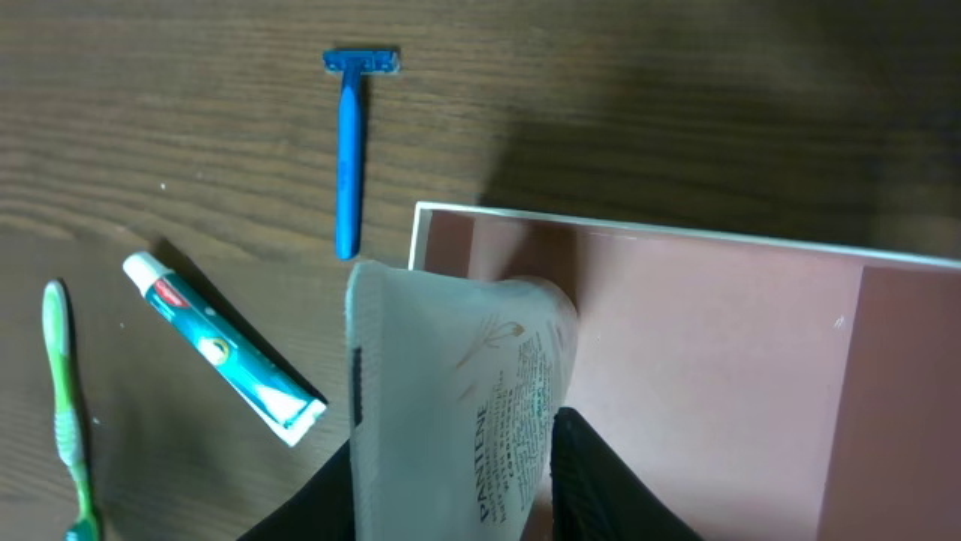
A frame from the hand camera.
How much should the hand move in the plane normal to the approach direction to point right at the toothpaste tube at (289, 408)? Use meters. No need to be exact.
0.11 m to the left, then 0.12 m down.
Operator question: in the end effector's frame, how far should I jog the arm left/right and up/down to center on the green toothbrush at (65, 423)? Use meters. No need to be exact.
0.26 m to the left, then 0.15 m down.
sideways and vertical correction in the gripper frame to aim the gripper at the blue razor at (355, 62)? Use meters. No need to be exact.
0.07 m to the left, then 0.06 m up.
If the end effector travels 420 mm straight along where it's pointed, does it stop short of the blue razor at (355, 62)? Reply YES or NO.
NO.
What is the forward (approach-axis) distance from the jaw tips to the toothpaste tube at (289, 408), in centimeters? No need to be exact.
Around 15 cm.
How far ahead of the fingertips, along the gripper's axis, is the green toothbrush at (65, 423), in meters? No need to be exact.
Around 0.17 m.
